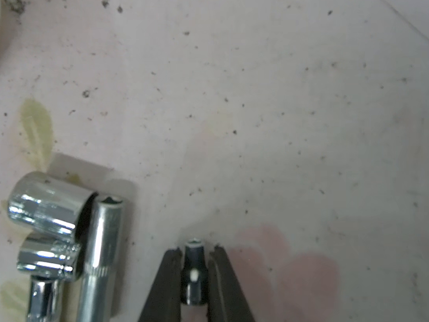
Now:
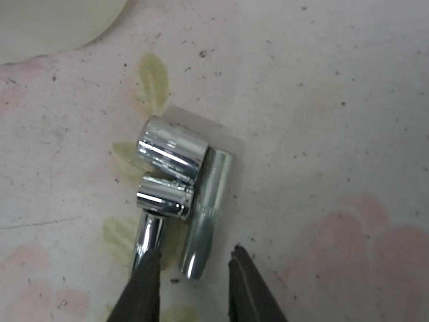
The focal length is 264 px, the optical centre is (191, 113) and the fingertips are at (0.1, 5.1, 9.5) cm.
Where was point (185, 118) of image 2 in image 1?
[74, 166]
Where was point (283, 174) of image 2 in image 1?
[180, 213]
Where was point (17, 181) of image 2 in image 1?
out of view
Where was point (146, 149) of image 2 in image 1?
[18, 212]
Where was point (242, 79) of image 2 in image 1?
[130, 116]
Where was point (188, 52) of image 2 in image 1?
[70, 93]
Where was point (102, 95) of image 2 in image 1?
out of view
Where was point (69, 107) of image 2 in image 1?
out of view
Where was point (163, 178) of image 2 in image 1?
[44, 239]
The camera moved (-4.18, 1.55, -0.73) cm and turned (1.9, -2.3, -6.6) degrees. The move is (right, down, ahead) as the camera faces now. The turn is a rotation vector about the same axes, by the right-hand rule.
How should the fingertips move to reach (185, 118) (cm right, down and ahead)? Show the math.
In image 1: (74, 166)
Lens distortion: small
Without the rotation = (74, 166) rotated by (-1.9, 2.3, 6.6) degrees = (80, 161)
Shift in x = 80 - 185 = -105 px
Pixels from centre = 80 - 191 = -111 px
Depth = (focal length * move right - pixels from centre * move ahead) / shift = (264 * (-4.18) - (-111) * (-0.73)) / (-105) = (-1103.52 - 81.03) / (-105) = -1184.55 / (-105) = 11.3 cm
Right of the camera = (x - centre x) * depth / focal length = (185 - 191) * 11.3 / 264 = -0.3 cm
Down from the camera = (y - centre y) * depth / focal length = (118 - 113) * 11.3 / 264 = 0.2 cm
From the fingertips = (right, down, depth) - fingertips = (-0.3, 0.2, 11.3) - (0.1, 5.1, 9.5) = (-0.4, -4.9, 1.8) cm
Is that point where the fingertips would close? no
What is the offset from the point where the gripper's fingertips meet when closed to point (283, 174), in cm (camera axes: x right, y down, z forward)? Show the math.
In image 1: (180, 213)
Lens distortion: small
Without the rotation = (180, 213) rotated by (-1.9, 2.3, 6.6) degrees = (178, 222)
Shift in x = 178 - 283 = -105 px
Pixels from centre = 178 - 191 = -13 px
Depth = (focal length * move right - pixels from centre * move ahead) / shift = (264 * (-4.18) - (-13) * (-0.73)) / (-105) = (-1103.52 - 9.49) / (-105) = -1113.01 / (-105) = 10.6 cm
Right of the camera = (x - centre x) * depth / focal length = (283 - 191) * 10.6 / 264 = 3.7 cm
Down from the camera = (y - centre y) * depth / focal length = (174 - 113) * 10.6 / 264 = 2.4 cm
From the fingertips = (right, down, depth) - fingertips = (3.7, 2.4, 10.6) - (0.1, 5.1, 9.5) = (3.6, -2.7, 1.1) cm
Is that point where the fingertips would close? no
